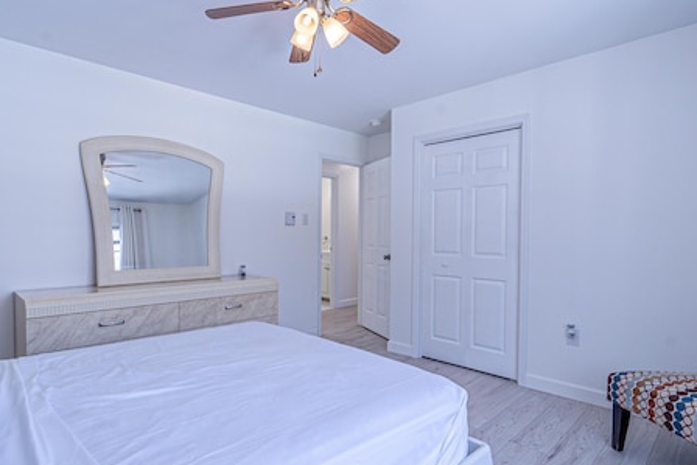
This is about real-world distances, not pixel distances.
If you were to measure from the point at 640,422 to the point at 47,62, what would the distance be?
4458 mm

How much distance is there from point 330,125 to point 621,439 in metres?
3.55

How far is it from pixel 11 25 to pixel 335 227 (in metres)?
4.11

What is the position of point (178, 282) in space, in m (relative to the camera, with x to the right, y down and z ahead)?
(-1.37, 0.40, 3.03)

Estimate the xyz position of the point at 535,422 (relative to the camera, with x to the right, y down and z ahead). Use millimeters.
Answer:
(1156, 1188, 2470)

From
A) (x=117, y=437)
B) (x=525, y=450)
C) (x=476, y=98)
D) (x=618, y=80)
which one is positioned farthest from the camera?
(x=476, y=98)

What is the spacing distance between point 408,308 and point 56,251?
291cm

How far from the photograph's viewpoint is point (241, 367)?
155 centimetres

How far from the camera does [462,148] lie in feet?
11.4

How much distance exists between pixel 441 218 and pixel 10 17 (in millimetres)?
3282

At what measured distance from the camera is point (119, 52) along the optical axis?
2554 millimetres

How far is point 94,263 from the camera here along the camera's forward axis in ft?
8.84

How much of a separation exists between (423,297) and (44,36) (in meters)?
3.44

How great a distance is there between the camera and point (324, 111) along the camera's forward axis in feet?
12.5

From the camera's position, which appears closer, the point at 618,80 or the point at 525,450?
the point at 525,450

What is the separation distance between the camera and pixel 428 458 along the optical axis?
1233 mm

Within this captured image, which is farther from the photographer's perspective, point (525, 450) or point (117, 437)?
point (525, 450)

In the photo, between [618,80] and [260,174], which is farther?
[260,174]

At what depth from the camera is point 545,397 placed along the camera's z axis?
2864 millimetres

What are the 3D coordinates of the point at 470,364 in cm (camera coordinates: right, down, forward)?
(104, 115, 340)

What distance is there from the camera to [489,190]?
10.9ft

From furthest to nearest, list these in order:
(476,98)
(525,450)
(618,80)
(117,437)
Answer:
(476,98), (618,80), (525,450), (117,437)

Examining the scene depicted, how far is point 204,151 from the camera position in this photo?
3.30 meters
